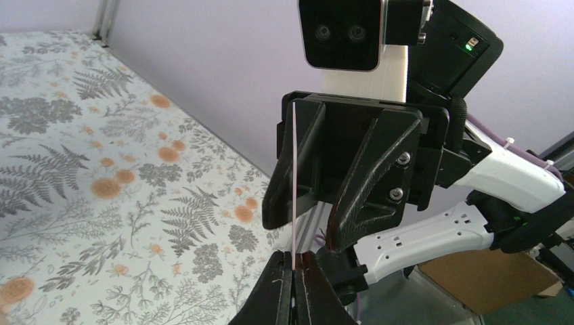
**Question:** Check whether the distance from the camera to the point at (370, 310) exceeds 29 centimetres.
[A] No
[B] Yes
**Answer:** B

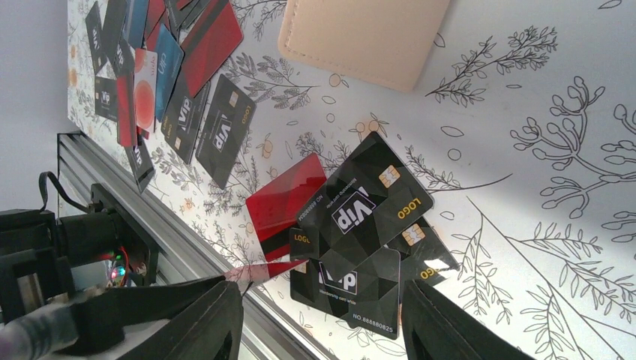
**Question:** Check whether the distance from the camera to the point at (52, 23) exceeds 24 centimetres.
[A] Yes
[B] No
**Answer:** A

